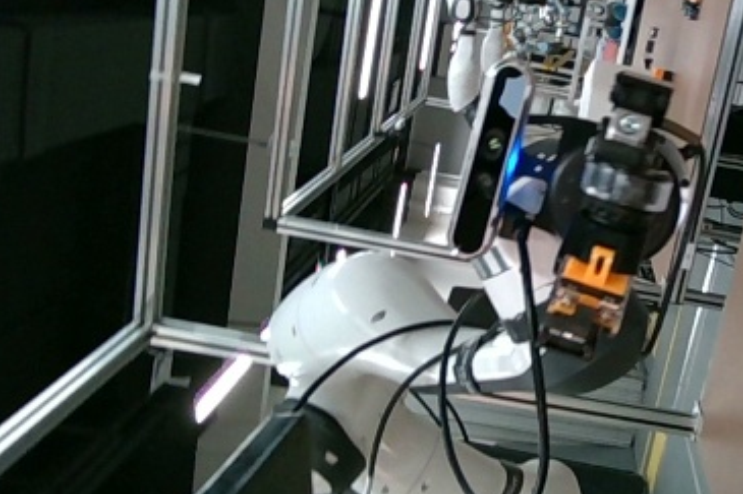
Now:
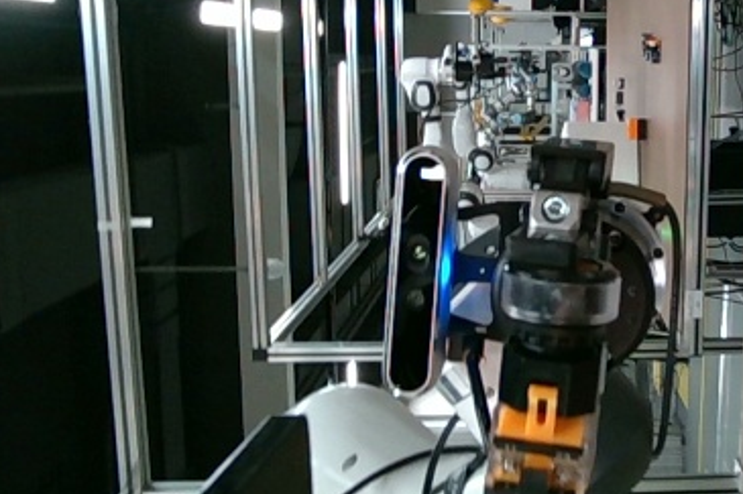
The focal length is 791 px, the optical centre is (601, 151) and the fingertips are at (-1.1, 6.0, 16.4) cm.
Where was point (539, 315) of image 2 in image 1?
[610, 196]
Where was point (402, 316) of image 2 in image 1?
[468, 193]
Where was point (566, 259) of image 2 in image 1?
[636, 160]
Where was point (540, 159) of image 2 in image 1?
[622, 84]
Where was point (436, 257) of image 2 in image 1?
[507, 149]
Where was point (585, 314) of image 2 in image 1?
[643, 202]
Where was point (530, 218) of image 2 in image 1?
[608, 127]
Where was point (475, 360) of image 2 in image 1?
[523, 239]
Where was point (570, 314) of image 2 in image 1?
[634, 199]
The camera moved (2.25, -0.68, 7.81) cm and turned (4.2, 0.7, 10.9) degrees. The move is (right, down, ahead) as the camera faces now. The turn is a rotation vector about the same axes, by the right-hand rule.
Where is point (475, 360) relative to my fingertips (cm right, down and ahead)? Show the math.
Match in image 1: (523, 239)
Lens distortion: small
Corrected for the turn = (523, 239) rotated by (-4.2, -0.7, -10.9) degrees = (536, 312)
Shift in x = 536 - 475 = 61 px
Pixels from centre = 536 - 601 = -65 px
Depth = (focal length × move right - pixels from centre × move ahead) / shift = (791 × 2.25 - (-65) × 7.81) / 61 = (1779.75 - (-507.65)) / 61 = 2287.4 / 61 = 37.5 cm
Right of the camera = (x - centre x) × depth / focal length = (475 - 601) × 37.5 / 791 = -6.0 cm
Down from the camera = (y - centre y) × depth / focal length = (360 - 151) × 37.5 / 791 = 9.9 cm
From the fingertips = (right, down, depth) - fingertips = (-6.0, 9.9, 37.5) - (-1.1, 6.0, 16.4) = (-4.9, 3.9, 21.1) cm
Would closing now pinch that exact spot? no
